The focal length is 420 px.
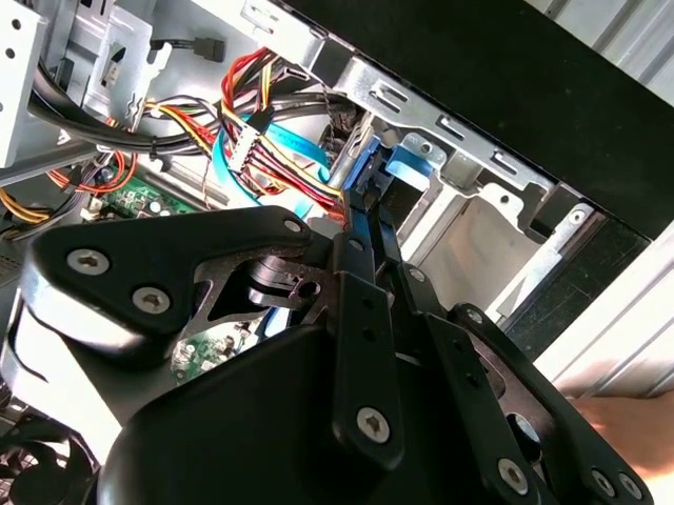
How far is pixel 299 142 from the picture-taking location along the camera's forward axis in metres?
0.199

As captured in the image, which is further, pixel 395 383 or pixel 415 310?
pixel 415 310

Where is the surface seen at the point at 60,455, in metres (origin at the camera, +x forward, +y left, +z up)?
(0.335, 0.224, -0.167)

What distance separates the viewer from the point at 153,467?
0.053m

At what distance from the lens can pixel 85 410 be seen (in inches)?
2.67

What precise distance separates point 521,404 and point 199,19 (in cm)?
29.4

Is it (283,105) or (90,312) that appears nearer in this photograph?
(90,312)

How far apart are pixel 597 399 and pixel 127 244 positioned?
432 mm

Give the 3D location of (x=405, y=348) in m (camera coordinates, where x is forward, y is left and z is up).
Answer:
(0.101, -0.017, -0.024)

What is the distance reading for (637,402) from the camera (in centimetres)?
37.1

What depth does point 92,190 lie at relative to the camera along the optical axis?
0.925 feet

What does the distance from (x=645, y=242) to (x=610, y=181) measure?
27 mm

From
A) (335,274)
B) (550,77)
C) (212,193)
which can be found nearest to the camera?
(335,274)

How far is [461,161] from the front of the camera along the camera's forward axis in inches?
6.25

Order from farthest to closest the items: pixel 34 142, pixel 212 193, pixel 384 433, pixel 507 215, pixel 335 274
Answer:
pixel 212 193, pixel 34 142, pixel 507 215, pixel 335 274, pixel 384 433

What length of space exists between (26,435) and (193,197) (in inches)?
9.28

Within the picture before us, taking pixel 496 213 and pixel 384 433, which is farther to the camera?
pixel 496 213

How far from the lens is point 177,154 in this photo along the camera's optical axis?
0.265 m

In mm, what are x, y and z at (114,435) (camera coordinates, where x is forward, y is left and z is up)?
(62, 33, -28)

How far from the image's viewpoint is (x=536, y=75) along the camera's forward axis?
12.4cm

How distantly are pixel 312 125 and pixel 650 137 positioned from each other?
0.202 m

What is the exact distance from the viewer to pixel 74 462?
0.334m

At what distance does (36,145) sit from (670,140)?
0.289 metres
